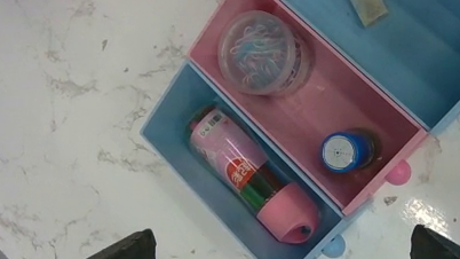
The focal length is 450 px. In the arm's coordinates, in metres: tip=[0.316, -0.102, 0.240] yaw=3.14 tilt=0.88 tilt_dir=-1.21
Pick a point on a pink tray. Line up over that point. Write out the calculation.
Pink tray: pixel (339, 100)
Where the gripper would land: (399, 186)
Error right in the picture ≈ -0.047 m
Error up in the picture ≈ 0.069 m
Picture right, in the arm's axes = (cos(yaw), sin(yaw)) = (cos(3.14), sin(3.14)) = (-1.000, 0.002)
Picture up, in the arm's axes = (-sin(yaw), cos(yaw)) = (-0.002, -1.000)
Move = error right · picture right + error up · picture up = -0.047 · (-1.000, 0.002) + 0.069 · (-0.002, -1.000) = (0.047, -0.069) m
Goal = tip + move = (0.316, -0.102) + (0.047, -0.069) = (0.363, -0.171) m
Distance to move = √(0.047² + (-0.069)²) = 0.083 m
Lined up before moving (within 0.02 m)? 0.083 ≥ 0.02, so no
